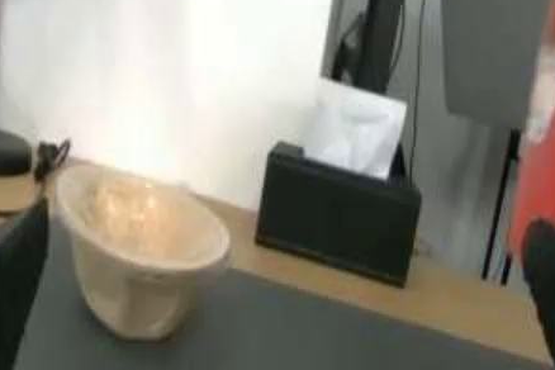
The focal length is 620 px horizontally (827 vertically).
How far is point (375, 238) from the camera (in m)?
0.762
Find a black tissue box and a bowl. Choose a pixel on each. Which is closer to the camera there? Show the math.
Black tissue box: pixel (327, 214), depth ≈ 76.9 cm
Bowl: pixel (150, 274), depth ≈ 43.9 cm
Compare the depths: 43.9 < 76.9
Closer to the camera: bowl
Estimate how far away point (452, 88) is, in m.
2.094
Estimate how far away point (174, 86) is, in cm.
94.9
